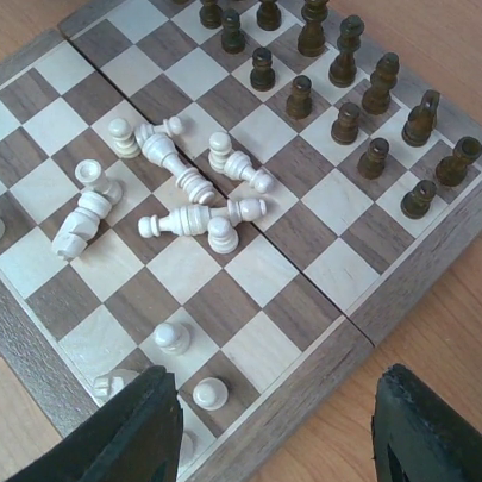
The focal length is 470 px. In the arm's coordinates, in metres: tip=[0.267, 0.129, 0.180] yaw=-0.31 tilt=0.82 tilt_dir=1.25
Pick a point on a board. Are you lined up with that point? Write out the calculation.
Board: pixel (287, 312)
Going straight down, the gripper lands at: (272, 398)
Gap right in the picture ≈ 0.007 m
Gap up in the picture ≈ 0.043 m
Picture right, in the arm's axes = (cos(yaw), sin(yaw)) = (cos(-0.31), sin(-0.31)) = (0.952, -0.305)
Picture up, in the arm's axes = (-sin(yaw), cos(yaw)) = (0.305, 0.952)
Move = gap right × picture right + gap up × picture up = 0.007 × (0.952, -0.305) + 0.043 × (0.305, 0.952) = (0.020, 0.039) m
Goal = tip + move = (0.267, 0.129) + (0.020, 0.039) = (0.287, 0.168) m
Distance to move = √(0.020² + 0.039²) = 0.044 m
Lined up (within 0.02 m)? 0.044 ≥ 0.02, so no
